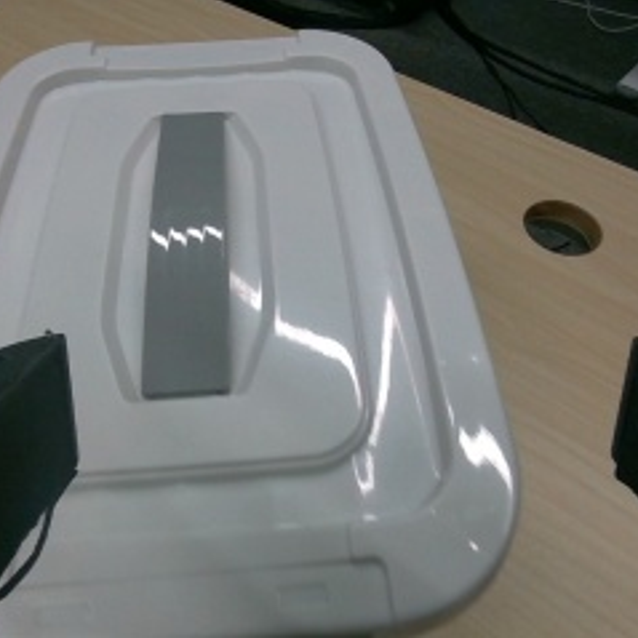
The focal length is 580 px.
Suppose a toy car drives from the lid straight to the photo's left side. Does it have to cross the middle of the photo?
no
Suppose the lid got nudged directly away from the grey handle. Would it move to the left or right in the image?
left
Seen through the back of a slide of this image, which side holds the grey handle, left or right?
right
